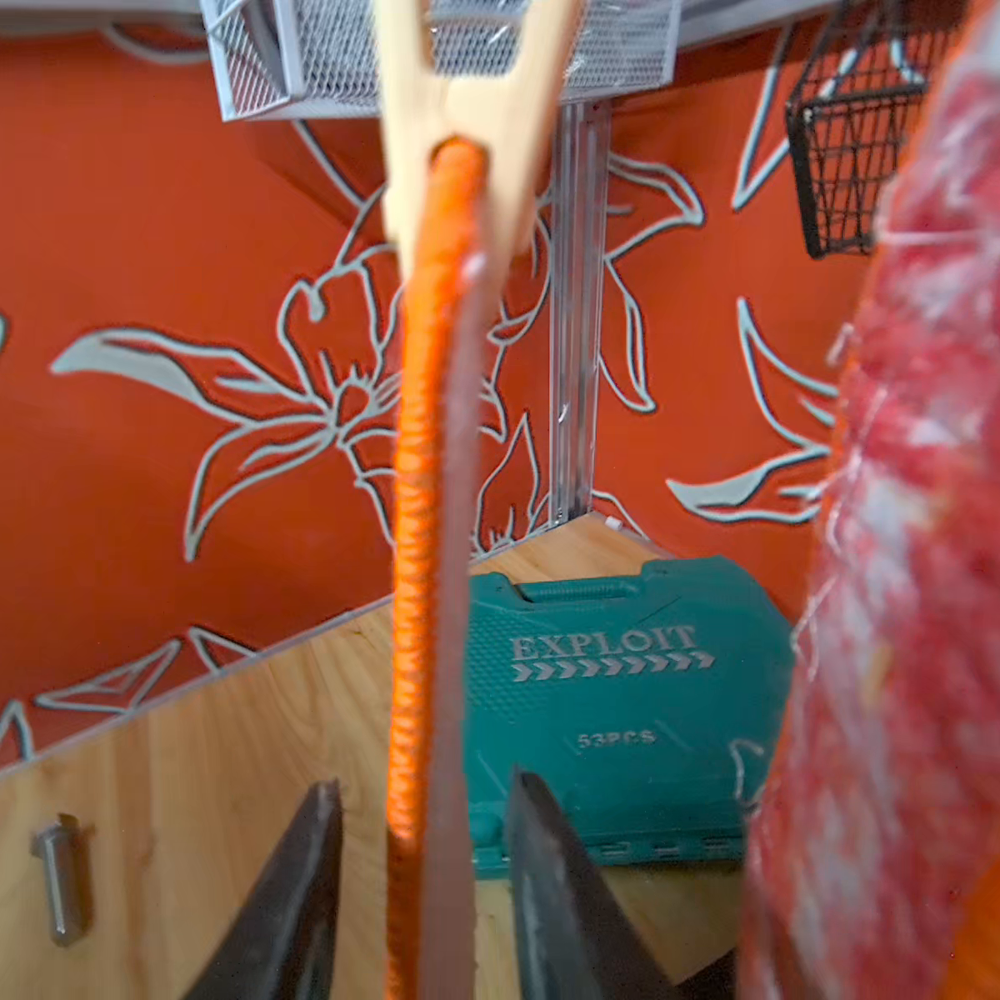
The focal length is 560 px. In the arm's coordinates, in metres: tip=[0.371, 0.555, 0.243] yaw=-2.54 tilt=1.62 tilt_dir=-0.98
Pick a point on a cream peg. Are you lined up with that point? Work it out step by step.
Cream peg: at (465, 94)
Spot straight below the gripper: (428, 806)
Offset right in the image ≈ 0.012 m
Offset up in the image ≈ 0.011 m
Image right, in the arm's axes = (cos(yaw), sin(yaw)) = (cos(-2.54), sin(-2.54)) = (-0.824, -0.566)
Image up, in the arm's axes = (-sin(yaw), cos(yaw)) = (0.566, -0.824)
Move = offset right * image right + offset up * image up = 0.012 * (-0.824, -0.566) + 0.011 * (0.566, -0.824) = (-0.004, -0.016) m
Goal = tip + move = (0.371, 0.555) + (-0.004, -0.016) = (0.367, 0.539) m
Length of the move = sqrt((-0.004)^2 + (-0.016)^2) = 0.016 m
Lined up (within 0.02 m)? 0.016 < 0.02, so yes
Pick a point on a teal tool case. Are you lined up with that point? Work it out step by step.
Teal tool case: at (621, 692)
Spot straight below the gripper: (428, 806)
Offset right in the image ≈ 0.098 m
Offset up in the image ≈ 0.181 m
Image right, in the arm's axes = (cos(yaw), sin(yaw)) = (cos(-2.54), sin(-2.54)) = (-0.824, -0.566)
Image up, in the arm's axes = (-sin(yaw), cos(yaw)) = (0.566, -0.824)
Move = offset right * image right + offset up * image up = 0.098 * (-0.824, -0.566) + 0.181 * (0.566, -0.824) = (0.022, -0.205) m
Goal = tip + move = (0.371, 0.555) + (0.022, -0.205) = (0.393, 0.350) m
Length of the move = sqrt(0.022^2 + (-0.205)^2) = 0.206 m
Lined up (within 0.02 m)? 0.206 >= 0.02, so no
